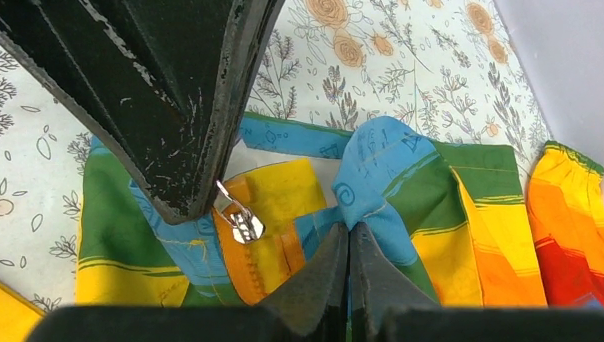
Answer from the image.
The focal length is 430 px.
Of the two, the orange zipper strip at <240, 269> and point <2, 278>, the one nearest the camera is the orange zipper strip at <240, 269>.
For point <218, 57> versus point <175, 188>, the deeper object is point <175, 188>.
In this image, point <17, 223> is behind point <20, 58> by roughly 9.5 cm.
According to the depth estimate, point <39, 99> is 22.6 cm from the camera.
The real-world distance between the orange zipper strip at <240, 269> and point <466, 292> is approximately 16.2 cm.
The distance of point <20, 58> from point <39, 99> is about 13.3 cm.
